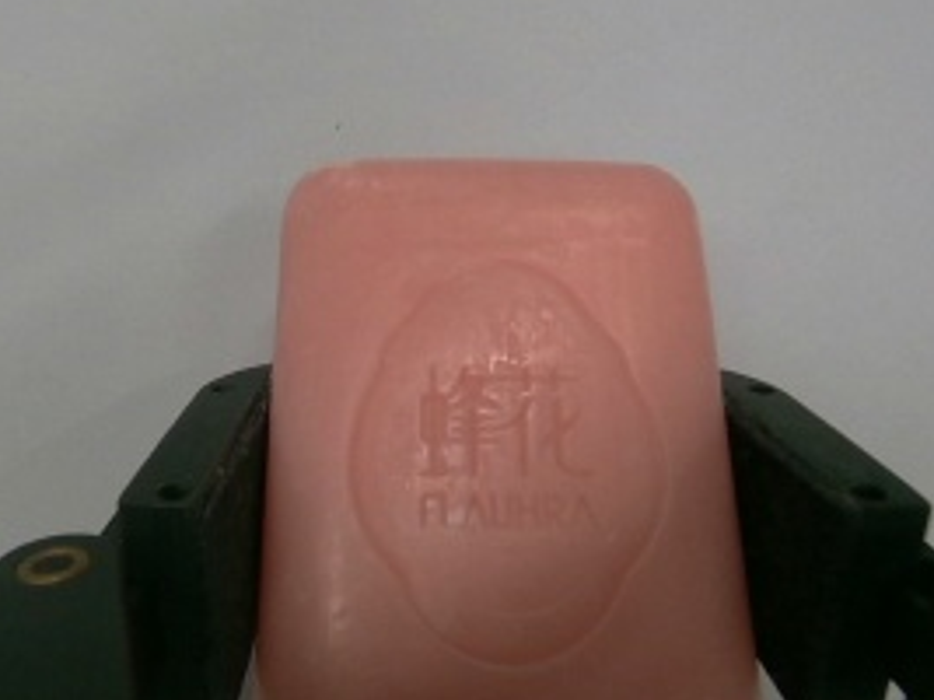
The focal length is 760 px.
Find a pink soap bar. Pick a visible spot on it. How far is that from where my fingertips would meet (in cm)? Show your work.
Where the fingertips would meet: at (467, 428), depth ≈ 11.4 cm
Pink soap bar: at (508, 635), depth ≈ 6.8 cm
Ahead = object depth - fingertip depth = 6.8 - 11.4 = -4.6 cm
Right of the fingertips ≈ 0.0 cm
Down from the fingertips ≈ 1.6 cm
Straight-line distance = √(ahead² + right² + down²) = √((-4.6)² + 0.0² + 1.6²) = 4.9 cm
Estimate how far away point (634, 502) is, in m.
0.072
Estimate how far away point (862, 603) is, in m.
0.067
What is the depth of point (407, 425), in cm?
7.3
